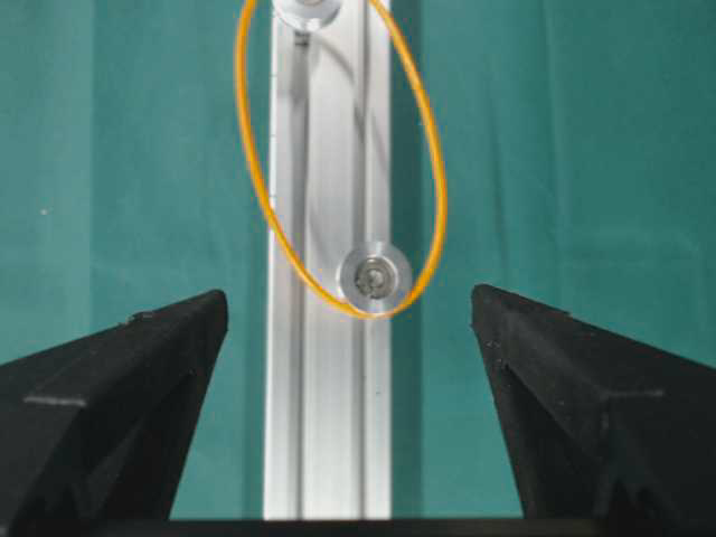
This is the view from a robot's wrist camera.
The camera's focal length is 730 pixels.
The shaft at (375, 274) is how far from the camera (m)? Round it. Around 0.31 m.
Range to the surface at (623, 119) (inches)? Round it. Approximately 16 in.
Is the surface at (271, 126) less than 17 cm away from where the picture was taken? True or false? False
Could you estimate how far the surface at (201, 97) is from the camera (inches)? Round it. About 15 in from the camera.
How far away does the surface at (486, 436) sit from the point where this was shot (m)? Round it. It's 0.38 m away.
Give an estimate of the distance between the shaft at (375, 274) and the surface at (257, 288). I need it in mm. Just about 82 mm.
